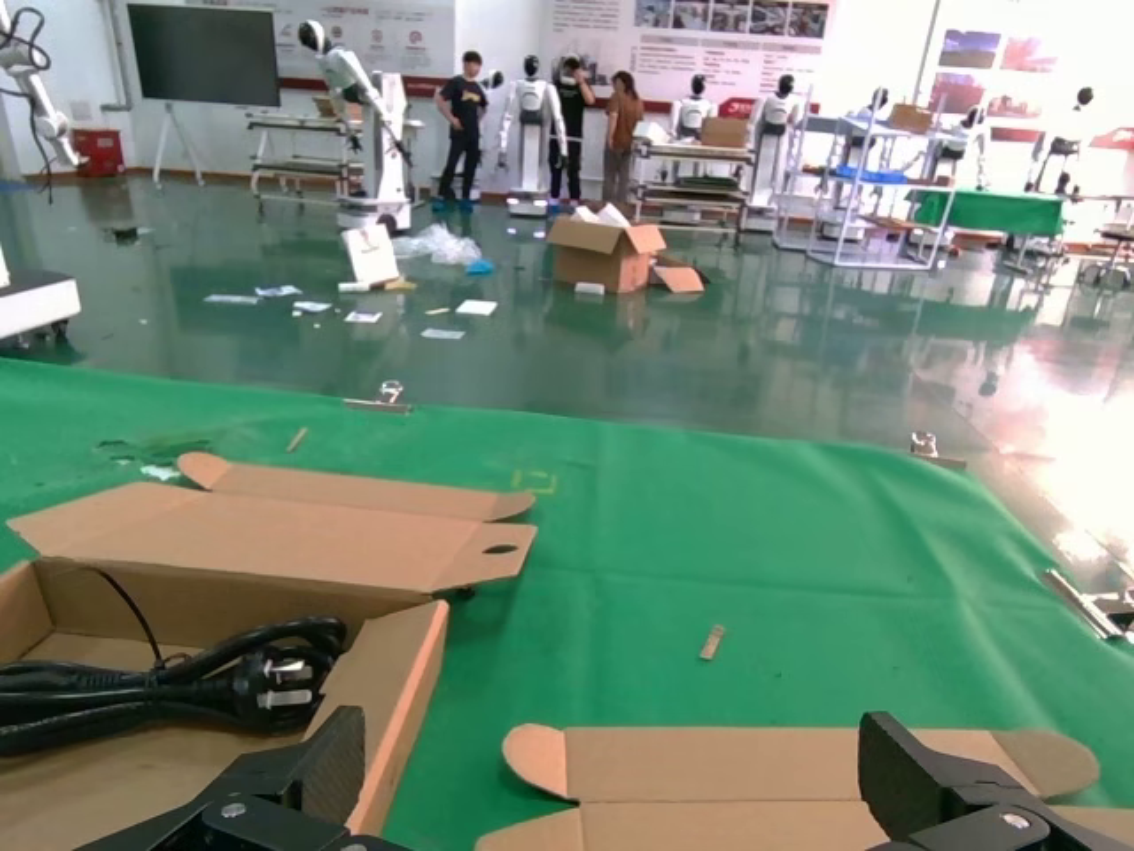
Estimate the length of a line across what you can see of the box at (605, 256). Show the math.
Real size ≈ 56.5 cm
Edges: (556, 252), (649, 260)
Size in the image = √((649 - 556)² + (260 - 252)²) = 93 px
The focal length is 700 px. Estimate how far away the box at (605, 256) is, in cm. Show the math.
Distance from the camera = focal length × real size / size in the image = 700 × 56.5 / 93 = 425.3 cm
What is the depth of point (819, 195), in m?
5.141
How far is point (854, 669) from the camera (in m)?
0.436
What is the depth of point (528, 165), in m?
5.621
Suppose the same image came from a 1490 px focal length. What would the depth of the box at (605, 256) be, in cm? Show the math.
Distance from the camera = focal length × real size / size in the image = 1490 × 56.5 / 93 = 905.2 cm
